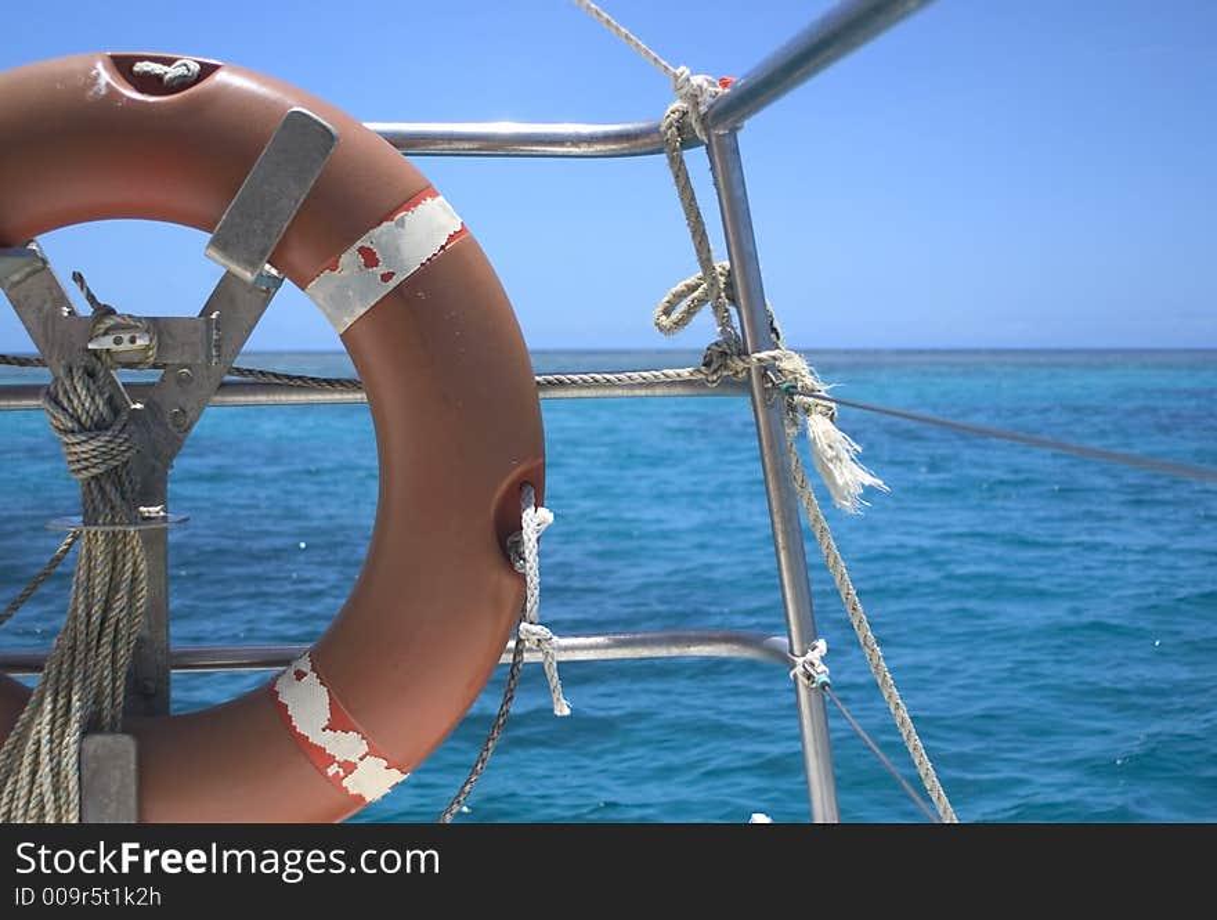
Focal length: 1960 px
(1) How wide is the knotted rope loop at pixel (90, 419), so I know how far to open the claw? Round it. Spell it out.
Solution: Seven centimetres.
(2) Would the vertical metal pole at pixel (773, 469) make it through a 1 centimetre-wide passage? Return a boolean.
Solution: False
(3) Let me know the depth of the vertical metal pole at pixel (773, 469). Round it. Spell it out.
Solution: One hundred seventy-eight centimetres.
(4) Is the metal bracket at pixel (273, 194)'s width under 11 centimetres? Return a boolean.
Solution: True
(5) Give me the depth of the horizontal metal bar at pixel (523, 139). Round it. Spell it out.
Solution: One hundred eighty-six centimetres.
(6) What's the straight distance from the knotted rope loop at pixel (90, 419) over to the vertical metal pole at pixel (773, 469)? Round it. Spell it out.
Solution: Sixty centimetres.
